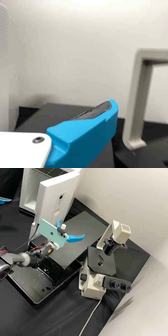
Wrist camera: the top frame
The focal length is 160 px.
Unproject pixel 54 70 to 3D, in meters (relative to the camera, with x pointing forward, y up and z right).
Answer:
(0.860, 0.072, -0.156)

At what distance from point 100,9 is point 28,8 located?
0.370 metres

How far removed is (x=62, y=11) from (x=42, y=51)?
22.9cm

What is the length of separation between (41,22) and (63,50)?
178 mm

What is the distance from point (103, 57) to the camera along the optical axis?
31.88 inches

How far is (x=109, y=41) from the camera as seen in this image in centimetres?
79.2

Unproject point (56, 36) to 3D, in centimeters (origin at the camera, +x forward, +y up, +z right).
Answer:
(83.1, 24.6, -14.4)

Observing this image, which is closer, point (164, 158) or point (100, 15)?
point (164, 158)

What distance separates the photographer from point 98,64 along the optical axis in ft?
2.691

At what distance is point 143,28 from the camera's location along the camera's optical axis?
75.8cm

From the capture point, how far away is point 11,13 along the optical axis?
33.42 inches

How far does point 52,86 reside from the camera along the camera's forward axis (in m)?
0.876

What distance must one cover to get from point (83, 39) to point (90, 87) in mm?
250

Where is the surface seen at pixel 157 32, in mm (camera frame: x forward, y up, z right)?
(750, 250, 357)

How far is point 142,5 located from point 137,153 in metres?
0.688

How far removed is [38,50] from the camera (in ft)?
2.814

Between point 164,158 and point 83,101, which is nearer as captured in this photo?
point 164,158

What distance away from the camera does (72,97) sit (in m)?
0.869

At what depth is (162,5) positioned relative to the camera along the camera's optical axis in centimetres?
72.6

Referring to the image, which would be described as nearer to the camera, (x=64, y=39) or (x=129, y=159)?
(x=129, y=159)

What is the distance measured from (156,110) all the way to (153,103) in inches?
1.52
